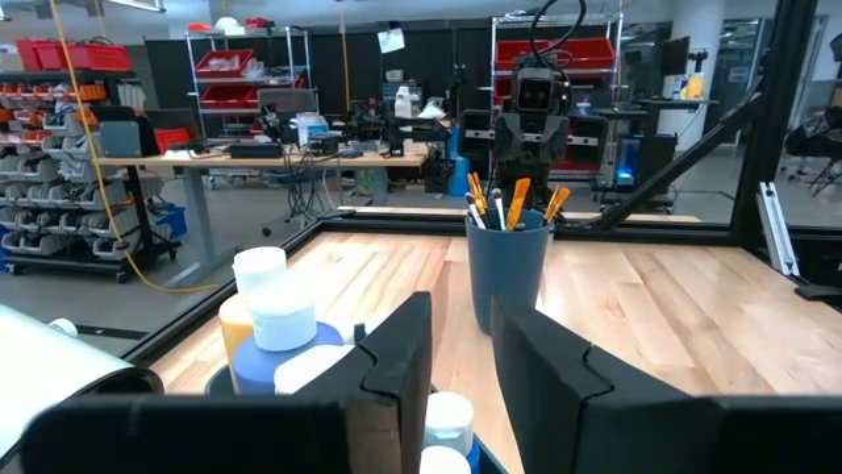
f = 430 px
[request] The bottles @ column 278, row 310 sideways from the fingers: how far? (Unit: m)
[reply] About 0.088 m to the left.
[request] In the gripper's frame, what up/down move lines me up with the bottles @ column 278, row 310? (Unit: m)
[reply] Go 0.056 m down.
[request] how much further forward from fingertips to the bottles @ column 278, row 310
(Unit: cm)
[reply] Roughly 10.3 cm.
